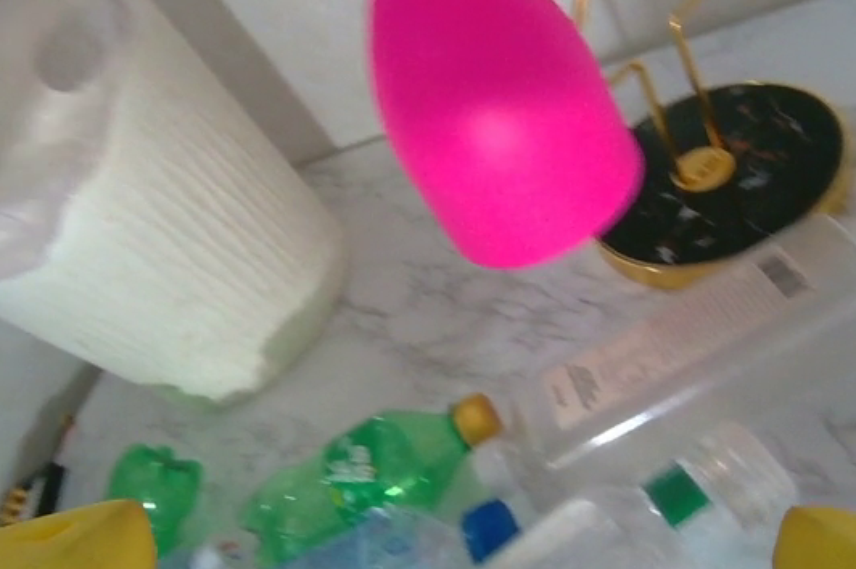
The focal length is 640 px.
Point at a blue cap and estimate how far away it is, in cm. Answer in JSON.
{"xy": [489, 526], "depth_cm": 29.6}
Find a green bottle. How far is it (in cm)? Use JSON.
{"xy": [401, 457], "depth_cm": 33.7}
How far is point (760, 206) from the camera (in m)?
0.35
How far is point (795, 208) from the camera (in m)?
0.33
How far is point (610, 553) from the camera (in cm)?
24.6
